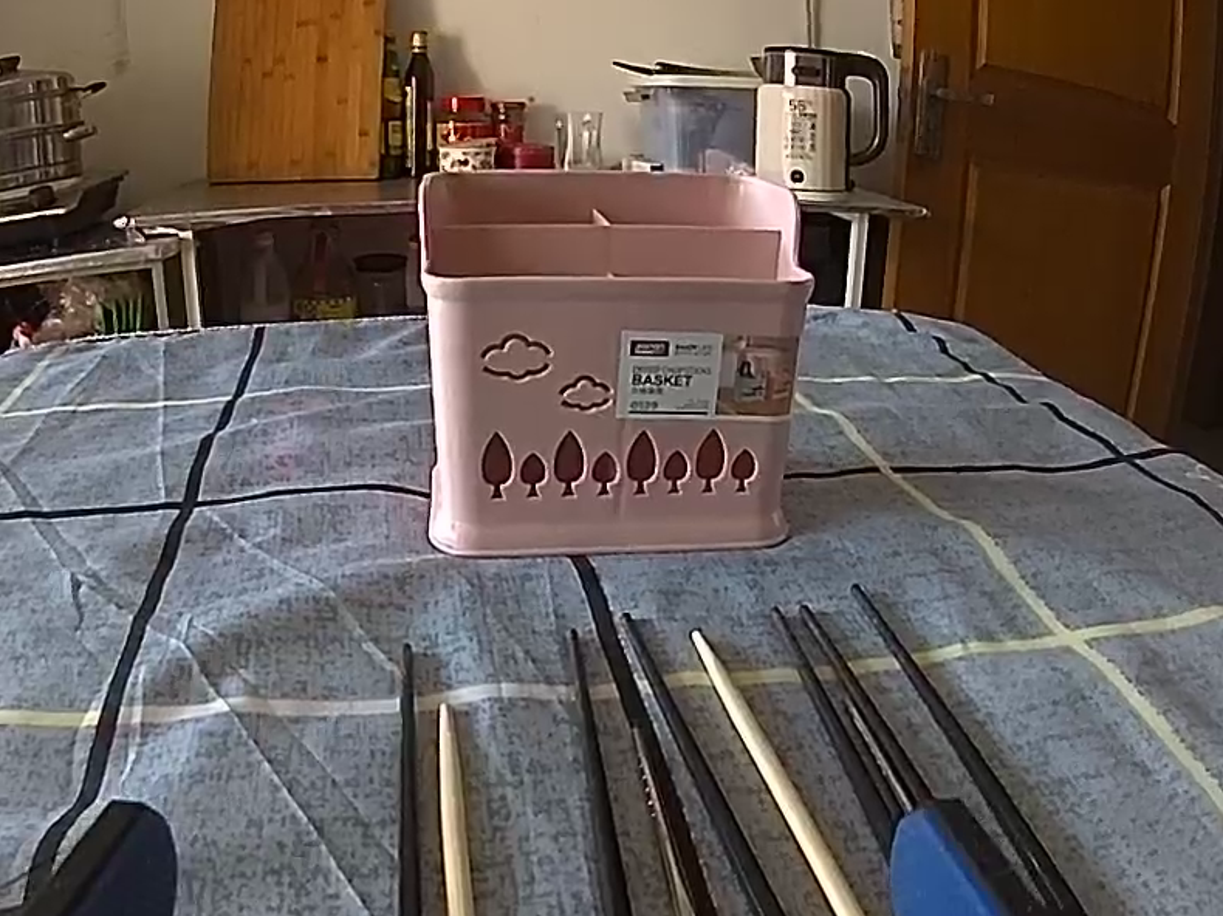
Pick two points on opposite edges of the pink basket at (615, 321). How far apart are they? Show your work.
Physical size ≈ 13.8 cm
Edges: (432, 366), (795, 355)
Size in pixels = √((795 - 432)² + (366 - 355)²) = 363 px
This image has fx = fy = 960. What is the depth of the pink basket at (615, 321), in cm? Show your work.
Distance = focal length · physical size / size in pixels = 960 · 13.8 / 363 = 36.5 cm
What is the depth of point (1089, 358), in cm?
163.8
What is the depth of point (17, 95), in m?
1.19
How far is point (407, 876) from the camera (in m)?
0.22
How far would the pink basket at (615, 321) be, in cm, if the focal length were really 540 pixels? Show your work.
Distance = focal length · physical size / size in pixels = 540 · 13.8 / 363 = 20.5 cm
